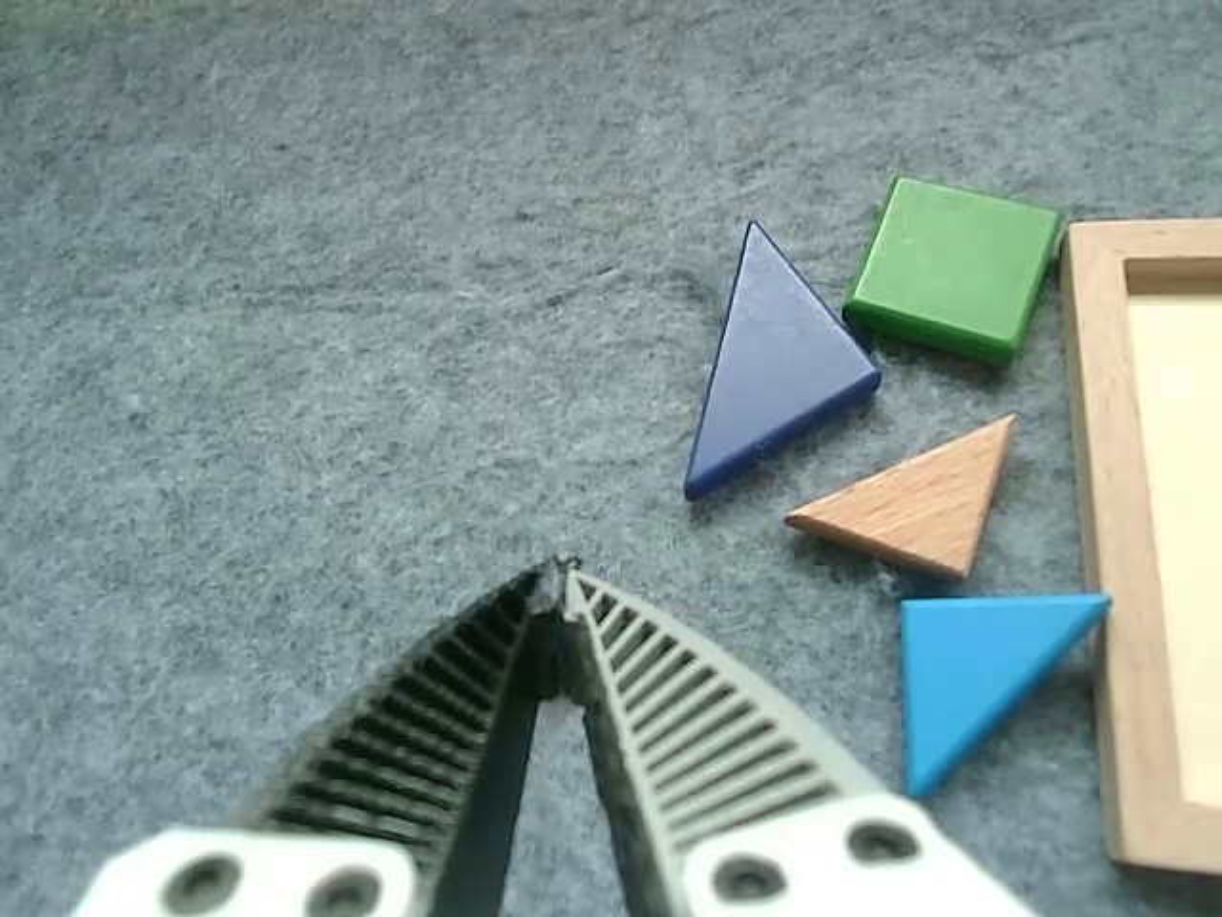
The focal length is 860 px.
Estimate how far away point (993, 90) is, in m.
0.201
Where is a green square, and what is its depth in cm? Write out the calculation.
Pixel: (957, 258)
Edge pixels: (873, 242), (1035, 293)
Size in the image = √((1035 - 873)² + (293 - 242)²) = 170 px
True size ≈ 3.3 cm
Depth = focal length · true size / size in the image = 860 · 3.3 / 170 = 16.7 cm
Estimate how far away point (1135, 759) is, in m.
0.139
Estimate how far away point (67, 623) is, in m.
0.198
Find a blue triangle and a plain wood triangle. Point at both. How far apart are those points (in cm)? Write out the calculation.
Blue triangle: at (791, 367), depth ≈ 17.5 cm
Plain wood triangle: at (919, 514), depth ≈ 15.9 cm
Offset across the image ≈ 3.5 cm
Depth offset = 17.5 - 15.9 = 1.6 cm
Distance = √(offset across the image² + depth offset²) = √(3.5² + 1.6²) = 3.8 cm
